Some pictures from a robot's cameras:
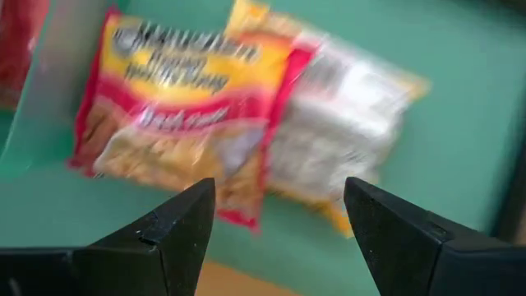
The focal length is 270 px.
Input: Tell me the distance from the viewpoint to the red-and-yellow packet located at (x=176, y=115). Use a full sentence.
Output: The distance between the lens and the red-and-yellow packet located at (x=176, y=115) is 5.7 in.
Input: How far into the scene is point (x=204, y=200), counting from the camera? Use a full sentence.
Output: Point (x=204, y=200) lies at roughly 3.4 in from the camera.
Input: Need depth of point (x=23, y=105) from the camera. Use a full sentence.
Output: Judging by eye, point (x=23, y=105) is 6.2 in from the camera.
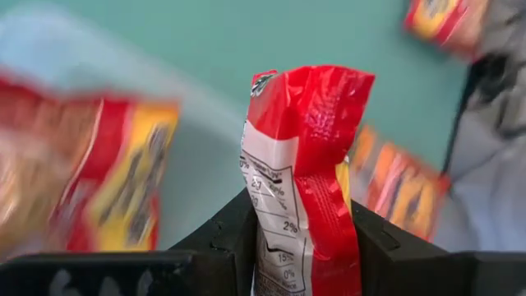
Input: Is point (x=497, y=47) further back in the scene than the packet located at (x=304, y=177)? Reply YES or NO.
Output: YES
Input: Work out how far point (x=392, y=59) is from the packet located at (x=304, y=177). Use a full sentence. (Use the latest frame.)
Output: The vector from point (x=392, y=59) to the packet located at (x=304, y=177) has a length of 11.9 in.
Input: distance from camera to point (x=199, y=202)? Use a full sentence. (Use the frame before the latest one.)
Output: The distance from the camera to point (x=199, y=202) is 3.3 in.
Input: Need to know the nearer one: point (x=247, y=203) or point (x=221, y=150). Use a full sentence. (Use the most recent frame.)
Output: Point (x=247, y=203) and point (x=221, y=150) differ in depth, and the closer of them is point (x=247, y=203).
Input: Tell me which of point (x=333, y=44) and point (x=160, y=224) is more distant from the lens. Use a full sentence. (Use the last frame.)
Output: Between point (x=333, y=44) and point (x=160, y=224), the object deeper in the scene is point (x=333, y=44).
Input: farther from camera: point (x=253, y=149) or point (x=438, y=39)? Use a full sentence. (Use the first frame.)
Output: Looking at point (x=253, y=149) and point (x=438, y=39), the one further back is point (x=438, y=39).
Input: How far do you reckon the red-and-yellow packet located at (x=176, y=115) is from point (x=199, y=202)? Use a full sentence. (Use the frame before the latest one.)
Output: The red-and-yellow packet located at (x=176, y=115) and point (x=199, y=202) sit about 3.0 in from each other.
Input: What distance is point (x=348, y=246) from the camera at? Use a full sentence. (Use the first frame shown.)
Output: Looking through the camera, point (x=348, y=246) is about 8.5 in away.
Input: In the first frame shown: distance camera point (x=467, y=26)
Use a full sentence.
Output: Seen from the camera, point (x=467, y=26) lies at a depth of 9.0 in.
